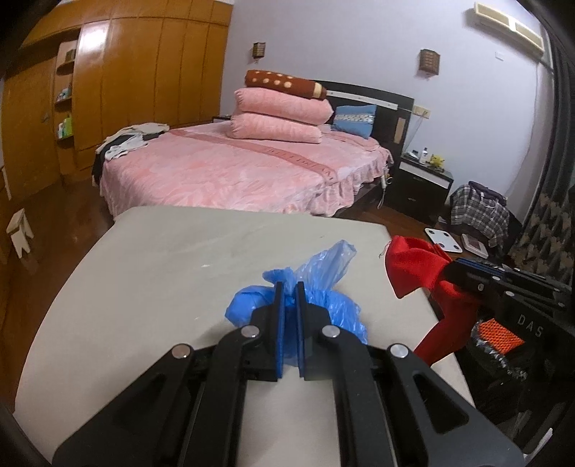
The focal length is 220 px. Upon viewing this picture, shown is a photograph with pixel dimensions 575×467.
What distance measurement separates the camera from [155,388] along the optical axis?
0.046 metres

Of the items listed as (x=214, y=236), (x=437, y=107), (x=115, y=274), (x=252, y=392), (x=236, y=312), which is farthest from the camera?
(x=437, y=107)

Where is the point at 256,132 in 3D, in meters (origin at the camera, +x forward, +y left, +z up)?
(1.252, 0.202, 0.638)

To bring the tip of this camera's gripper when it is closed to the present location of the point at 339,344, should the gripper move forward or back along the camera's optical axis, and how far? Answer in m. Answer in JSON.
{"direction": "back", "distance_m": 0.063}

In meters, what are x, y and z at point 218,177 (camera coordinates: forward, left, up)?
(0.700, 0.240, 0.196)

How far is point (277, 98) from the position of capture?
1.165 meters

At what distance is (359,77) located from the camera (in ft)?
5.816

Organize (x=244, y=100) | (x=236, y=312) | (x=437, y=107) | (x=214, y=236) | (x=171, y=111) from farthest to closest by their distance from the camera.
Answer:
(x=171, y=111), (x=437, y=107), (x=244, y=100), (x=214, y=236), (x=236, y=312)

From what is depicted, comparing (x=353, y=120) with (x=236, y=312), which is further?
(x=353, y=120)

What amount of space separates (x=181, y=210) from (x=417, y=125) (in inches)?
84.98

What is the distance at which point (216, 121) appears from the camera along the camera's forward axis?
8.916 feet

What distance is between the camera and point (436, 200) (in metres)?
1.532

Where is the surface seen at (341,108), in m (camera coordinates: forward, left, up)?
(1.891, -0.516, 1.263)

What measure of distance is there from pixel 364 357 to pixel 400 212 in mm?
1980

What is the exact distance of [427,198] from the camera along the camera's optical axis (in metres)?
1.573

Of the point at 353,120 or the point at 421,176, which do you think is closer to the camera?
the point at 421,176

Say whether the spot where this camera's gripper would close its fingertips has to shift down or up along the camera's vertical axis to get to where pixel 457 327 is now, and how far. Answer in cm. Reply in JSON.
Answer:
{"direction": "down", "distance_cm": 3.4}

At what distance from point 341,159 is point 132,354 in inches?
48.78

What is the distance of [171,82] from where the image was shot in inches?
85.84

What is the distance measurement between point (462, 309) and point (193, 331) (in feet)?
0.849

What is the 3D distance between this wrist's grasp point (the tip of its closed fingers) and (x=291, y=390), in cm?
12.2

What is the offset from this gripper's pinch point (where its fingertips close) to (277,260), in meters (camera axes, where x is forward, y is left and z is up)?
(0.203, 0.017, -0.002)

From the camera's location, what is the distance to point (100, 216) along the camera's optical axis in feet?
4.351

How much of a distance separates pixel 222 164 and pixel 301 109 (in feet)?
2.374

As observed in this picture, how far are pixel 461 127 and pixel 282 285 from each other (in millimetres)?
2291

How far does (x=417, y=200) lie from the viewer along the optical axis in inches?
64.58

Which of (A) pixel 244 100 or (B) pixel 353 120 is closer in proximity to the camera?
(A) pixel 244 100
